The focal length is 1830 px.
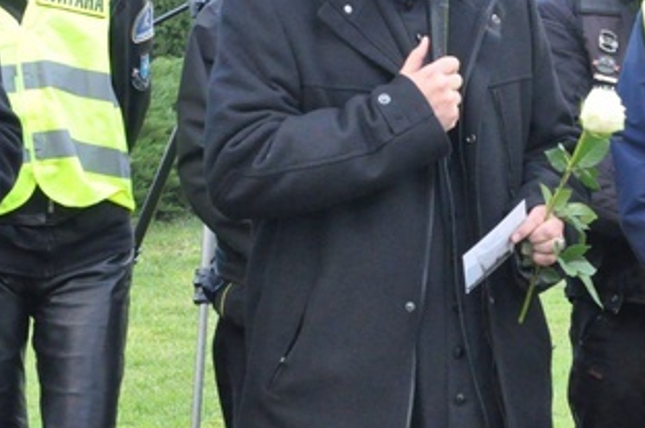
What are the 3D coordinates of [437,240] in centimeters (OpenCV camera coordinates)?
(26, 6, 410)

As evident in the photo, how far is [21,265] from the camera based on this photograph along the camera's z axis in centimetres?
526

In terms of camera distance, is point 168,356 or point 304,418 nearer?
point 304,418

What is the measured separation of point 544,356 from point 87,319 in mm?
1645

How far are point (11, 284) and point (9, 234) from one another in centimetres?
14

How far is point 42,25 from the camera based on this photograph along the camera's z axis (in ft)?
17.7

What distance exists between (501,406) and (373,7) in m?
0.95

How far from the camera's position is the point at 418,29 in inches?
165

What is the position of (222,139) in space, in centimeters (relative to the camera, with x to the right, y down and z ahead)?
(-22, -17, 407)

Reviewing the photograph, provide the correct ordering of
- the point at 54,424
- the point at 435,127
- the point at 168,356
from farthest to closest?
the point at 168,356
the point at 54,424
the point at 435,127

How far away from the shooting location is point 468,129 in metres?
4.12

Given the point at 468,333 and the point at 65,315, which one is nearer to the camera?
the point at 468,333

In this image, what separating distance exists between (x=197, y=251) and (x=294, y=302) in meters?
10.7

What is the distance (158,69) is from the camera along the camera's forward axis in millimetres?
15650

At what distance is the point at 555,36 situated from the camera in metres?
5.06

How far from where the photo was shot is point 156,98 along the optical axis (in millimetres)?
15278

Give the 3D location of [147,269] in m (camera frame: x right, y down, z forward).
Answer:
(-1.34, 0.43, 14.09)

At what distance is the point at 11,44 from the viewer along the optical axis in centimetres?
535

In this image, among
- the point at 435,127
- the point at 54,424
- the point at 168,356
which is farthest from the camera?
the point at 168,356

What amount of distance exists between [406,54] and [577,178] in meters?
0.48

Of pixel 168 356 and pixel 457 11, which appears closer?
pixel 457 11

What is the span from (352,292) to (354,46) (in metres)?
0.56

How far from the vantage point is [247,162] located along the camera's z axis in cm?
399
